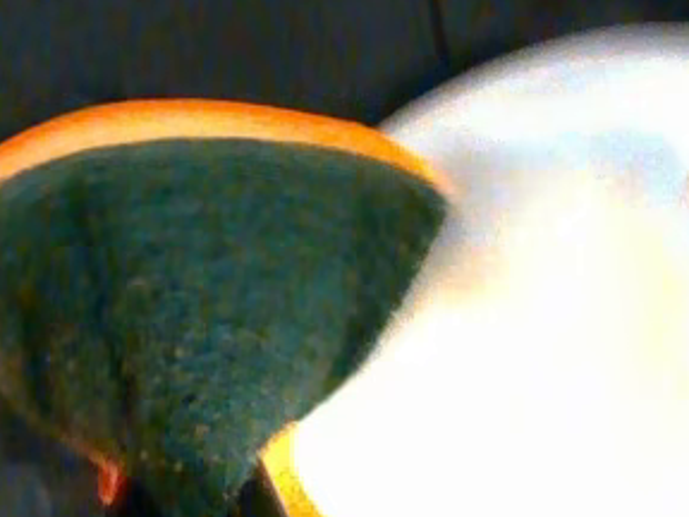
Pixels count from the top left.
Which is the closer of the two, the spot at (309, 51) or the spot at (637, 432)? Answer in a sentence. Looking at the spot at (309, 51) and the spot at (637, 432), what sits nearer the lens is the spot at (309, 51).
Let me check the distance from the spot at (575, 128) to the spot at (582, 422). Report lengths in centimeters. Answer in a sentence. The distance separating the spot at (575, 128) and the spot at (582, 422) is roughly 6.3cm.
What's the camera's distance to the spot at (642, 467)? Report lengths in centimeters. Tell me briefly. The depth of the spot at (642, 467) is 18.4cm.
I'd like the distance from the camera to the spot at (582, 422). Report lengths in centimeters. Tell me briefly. The spot at (582, 422) sits 17.9cm from the camera.
